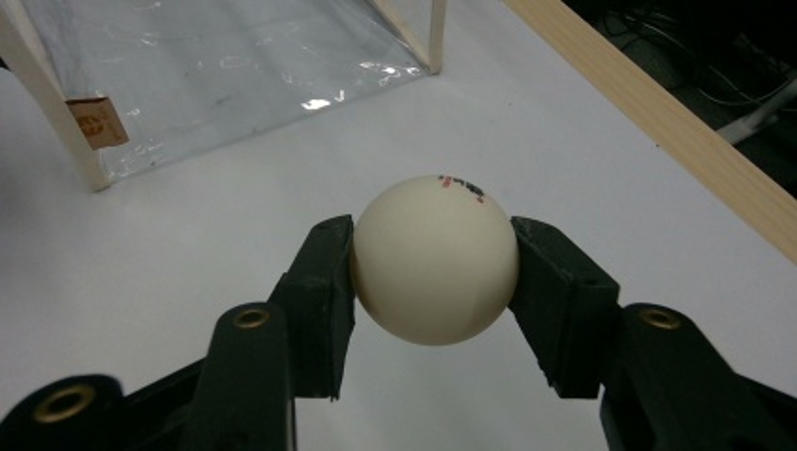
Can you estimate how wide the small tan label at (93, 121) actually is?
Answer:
0.019 m
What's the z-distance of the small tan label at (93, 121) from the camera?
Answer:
0.203 m
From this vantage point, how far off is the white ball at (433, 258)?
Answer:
0.080 m
